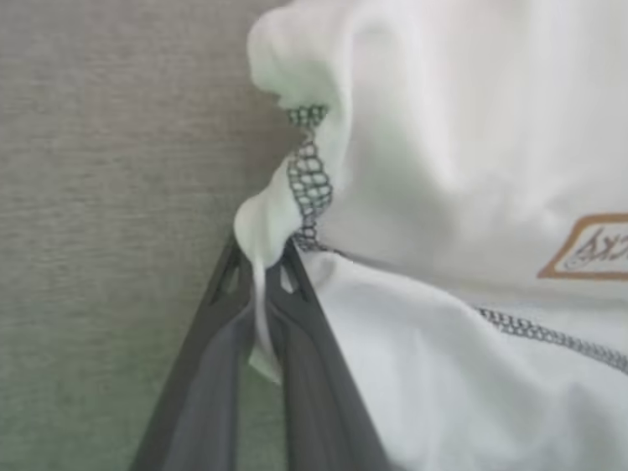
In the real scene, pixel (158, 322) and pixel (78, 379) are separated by 1.0 inches, point to point.
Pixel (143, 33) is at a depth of 4.8 inches.
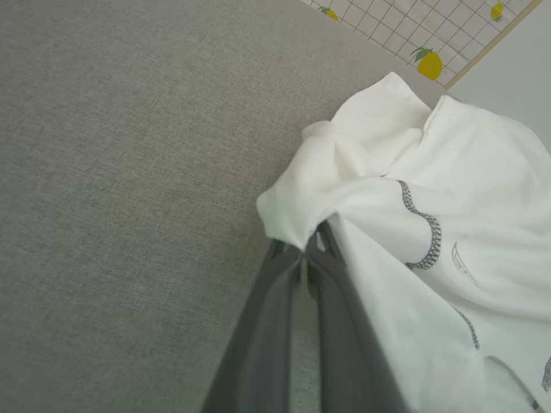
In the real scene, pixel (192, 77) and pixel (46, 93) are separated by 3.5 inches, point to point.
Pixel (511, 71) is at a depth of 35.1 inches.
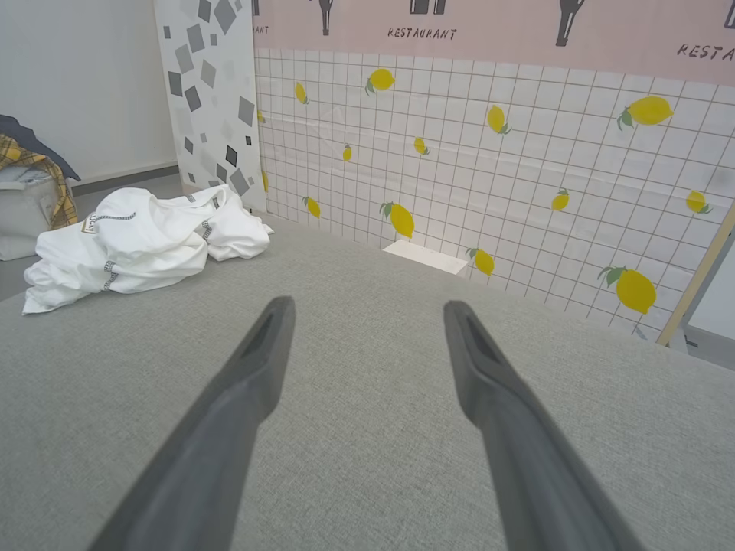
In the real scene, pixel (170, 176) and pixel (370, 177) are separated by 54.5 inches, point to point.
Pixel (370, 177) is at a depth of 43.1 inches.
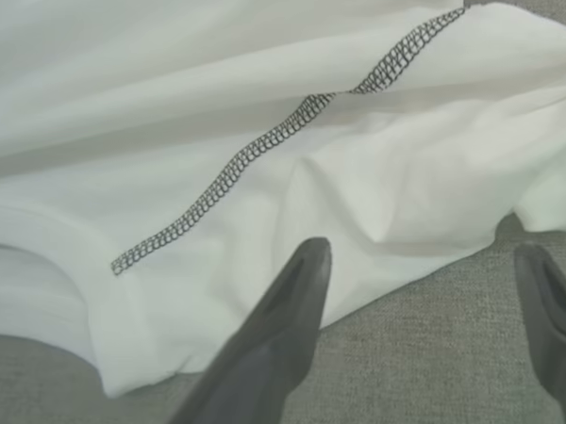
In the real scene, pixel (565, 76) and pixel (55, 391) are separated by 9.0 inches, point to point.
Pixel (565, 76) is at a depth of 5.1 inches.
